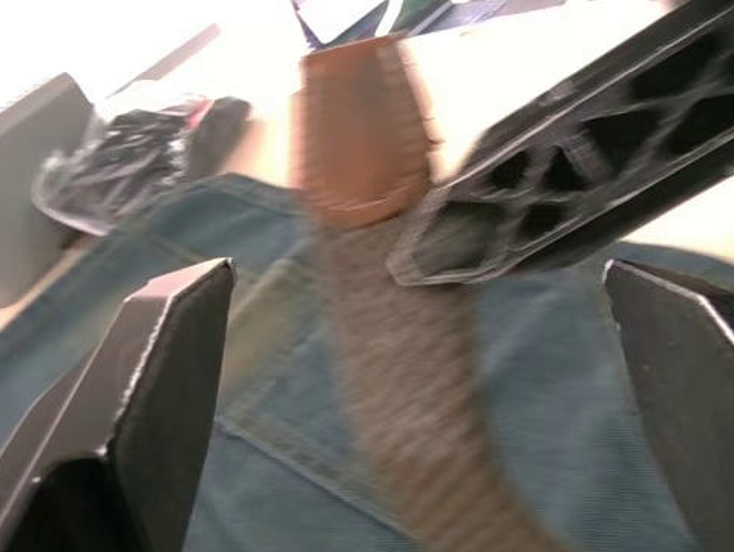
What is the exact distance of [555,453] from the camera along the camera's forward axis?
0.688ft

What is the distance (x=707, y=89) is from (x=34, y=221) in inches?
17.81

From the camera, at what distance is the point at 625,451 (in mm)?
198

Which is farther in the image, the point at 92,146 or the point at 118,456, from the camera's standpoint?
the point at 92,146

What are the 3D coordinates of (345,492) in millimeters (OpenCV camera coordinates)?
(-8, 80, 228)

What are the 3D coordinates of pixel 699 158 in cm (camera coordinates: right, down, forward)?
(5.5, -1.9, 9.8)

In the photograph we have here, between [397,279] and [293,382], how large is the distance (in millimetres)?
166

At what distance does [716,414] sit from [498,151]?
58 mm

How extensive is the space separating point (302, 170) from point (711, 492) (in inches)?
3.80

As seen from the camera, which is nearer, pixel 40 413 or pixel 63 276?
pixel 40 413

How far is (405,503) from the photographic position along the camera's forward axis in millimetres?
114

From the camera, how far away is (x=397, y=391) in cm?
11.5

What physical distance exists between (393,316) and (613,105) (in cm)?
5.5

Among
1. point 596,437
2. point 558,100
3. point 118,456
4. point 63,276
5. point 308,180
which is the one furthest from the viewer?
point 63,276

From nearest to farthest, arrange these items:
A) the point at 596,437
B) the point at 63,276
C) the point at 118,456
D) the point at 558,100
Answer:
1. the point at 118,456
2. the point at 558,100
3. the point at 596,437
4. the point at 63,276

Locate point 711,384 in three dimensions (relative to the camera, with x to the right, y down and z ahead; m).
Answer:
(0.042, 0.013, 0.073)

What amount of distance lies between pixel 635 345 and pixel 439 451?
0.039 metres

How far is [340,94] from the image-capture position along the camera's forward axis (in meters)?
0.134

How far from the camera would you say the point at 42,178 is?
0.436 meters

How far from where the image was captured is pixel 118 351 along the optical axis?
7.0 cm

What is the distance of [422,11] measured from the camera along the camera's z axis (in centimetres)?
100.9

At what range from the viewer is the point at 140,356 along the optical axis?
0.226 ft

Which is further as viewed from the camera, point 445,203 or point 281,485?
point 281,485
